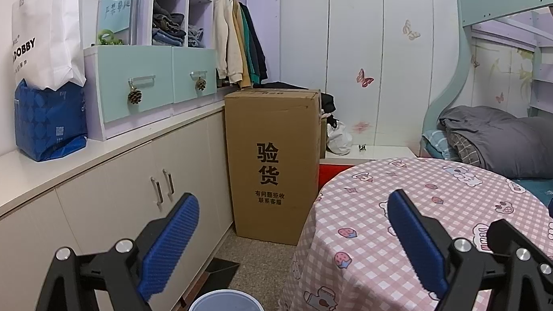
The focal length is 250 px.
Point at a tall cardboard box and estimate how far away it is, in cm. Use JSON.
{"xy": [273, 128], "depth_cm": 111.7}
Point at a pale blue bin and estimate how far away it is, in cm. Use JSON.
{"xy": [213, 309], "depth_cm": 64.2}
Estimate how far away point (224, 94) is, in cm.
137.4
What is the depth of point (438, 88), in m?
1.573
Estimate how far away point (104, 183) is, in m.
0.483
